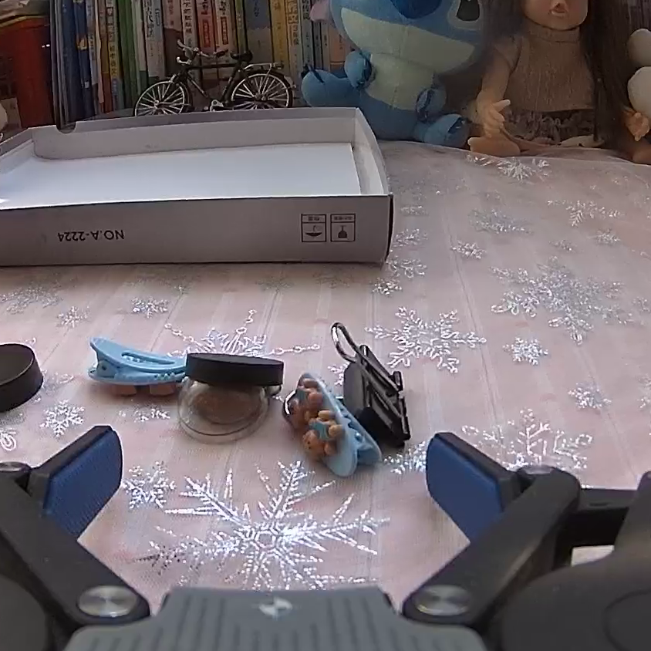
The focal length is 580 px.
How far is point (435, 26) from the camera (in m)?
0.442
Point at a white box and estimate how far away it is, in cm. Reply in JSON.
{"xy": [244, 180], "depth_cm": 40.5}
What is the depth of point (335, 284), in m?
0.271
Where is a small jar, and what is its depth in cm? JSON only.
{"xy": [227, 392], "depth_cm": 18.6}
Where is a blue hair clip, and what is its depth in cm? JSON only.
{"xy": [123, 368], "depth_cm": 20.1}
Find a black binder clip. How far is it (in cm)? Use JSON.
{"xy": [372, 396], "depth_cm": 18.0}
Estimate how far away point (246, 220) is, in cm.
27.8
